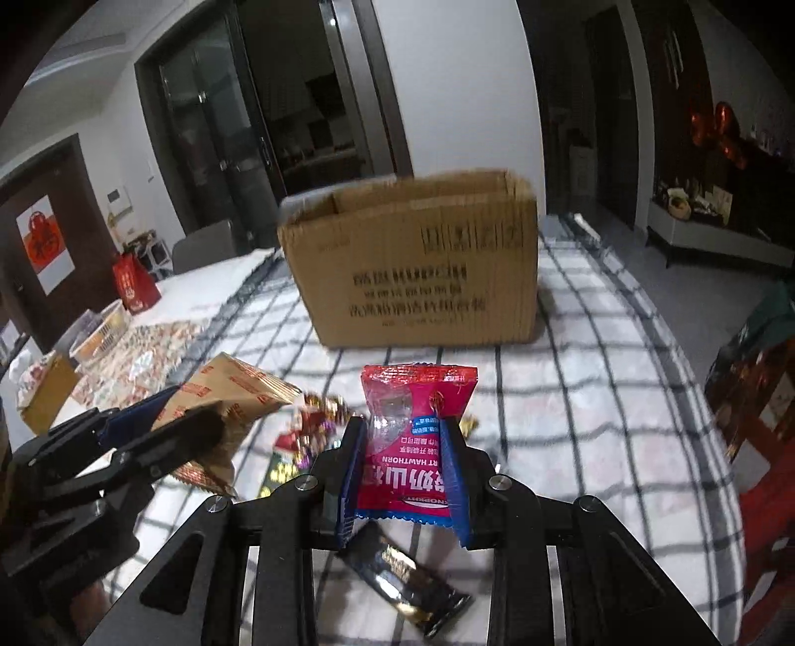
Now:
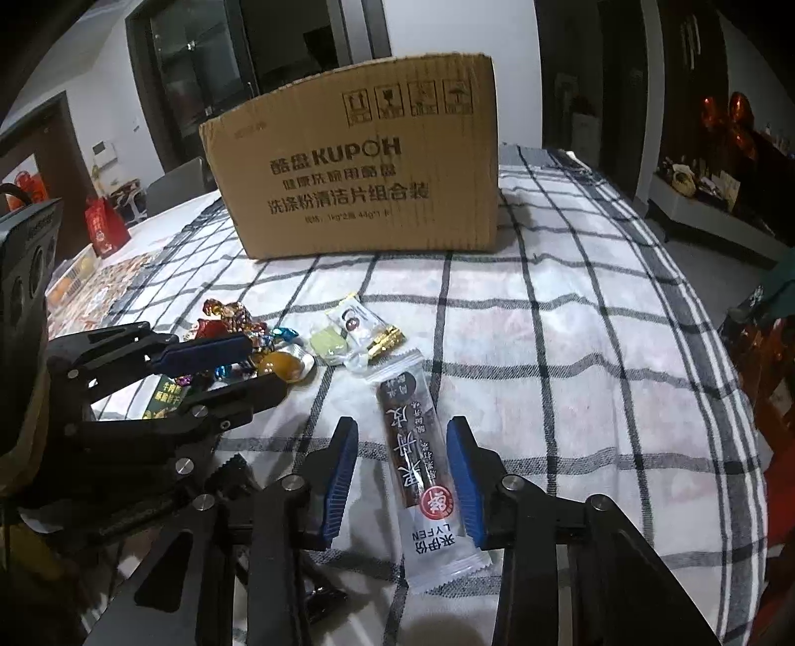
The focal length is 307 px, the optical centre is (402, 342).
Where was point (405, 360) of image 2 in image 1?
[484, 440]
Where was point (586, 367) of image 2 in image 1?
[602, 432]
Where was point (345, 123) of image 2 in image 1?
[422, 250]
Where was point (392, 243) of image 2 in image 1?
[454, 340]
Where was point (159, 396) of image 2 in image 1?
[275, 476]
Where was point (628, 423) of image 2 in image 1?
[630, 466]
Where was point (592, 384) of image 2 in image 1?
[606, 443]
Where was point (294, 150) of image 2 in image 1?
[376, 268]
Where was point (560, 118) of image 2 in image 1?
[557, 153]
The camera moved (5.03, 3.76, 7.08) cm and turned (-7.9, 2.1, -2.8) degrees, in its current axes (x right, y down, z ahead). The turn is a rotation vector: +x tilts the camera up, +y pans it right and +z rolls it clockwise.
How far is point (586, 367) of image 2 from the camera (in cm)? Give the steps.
In image 1: (602, 432)
Lens distortion: too large to triangulate
Estimated depth: about 14.8 cm
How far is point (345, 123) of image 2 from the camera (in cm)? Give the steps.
In image 1: (422, 250)
Lens distortion: too large to triangulate
Estimated depth: about 16.3 cm
